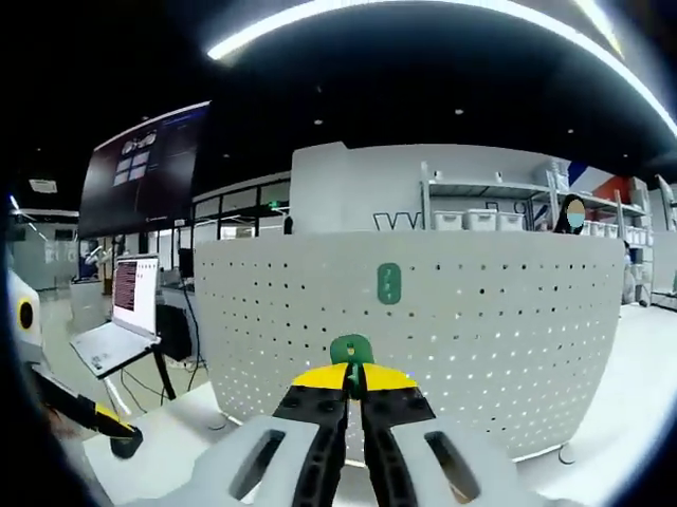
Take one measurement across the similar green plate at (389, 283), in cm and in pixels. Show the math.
Physical size ≈ 4.5 cm
Opposite edges: (389, 263), (389, 304)
Apparent size = 304 − 263 = 41 px
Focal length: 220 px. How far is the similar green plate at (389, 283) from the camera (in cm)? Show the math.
Depth = focal length × physical size / apparent size = 220 × 4.5 / 41 = 24.1 cm
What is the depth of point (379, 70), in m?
1.559
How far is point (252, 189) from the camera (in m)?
3.766
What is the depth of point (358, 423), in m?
0.251
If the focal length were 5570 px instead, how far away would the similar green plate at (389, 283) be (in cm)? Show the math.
Depth = focal length × physical size / apparent size = 5570 × 4.5 / 41 = 611.3 cm
